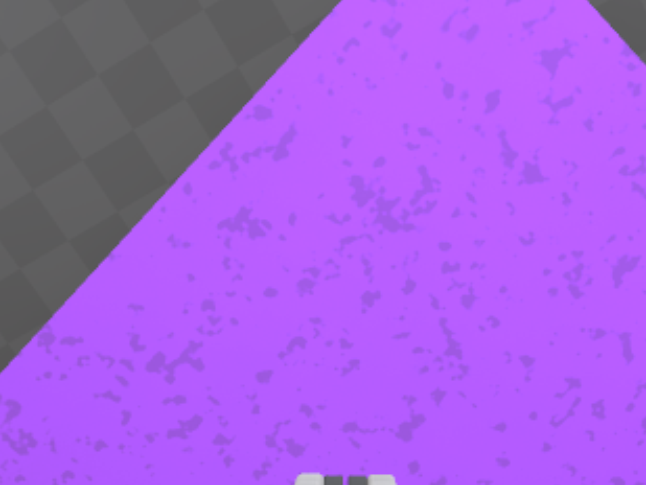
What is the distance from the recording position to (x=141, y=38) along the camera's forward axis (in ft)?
0.64

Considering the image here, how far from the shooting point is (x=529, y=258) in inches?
8.08

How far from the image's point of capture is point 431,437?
0.716 ft

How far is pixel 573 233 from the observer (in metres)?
0.20

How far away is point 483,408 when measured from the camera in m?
0.22

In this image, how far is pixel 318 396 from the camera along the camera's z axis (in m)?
0.22

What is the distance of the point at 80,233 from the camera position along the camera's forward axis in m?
0.21

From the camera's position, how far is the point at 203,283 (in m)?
0.21

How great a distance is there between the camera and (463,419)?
0.711 ft
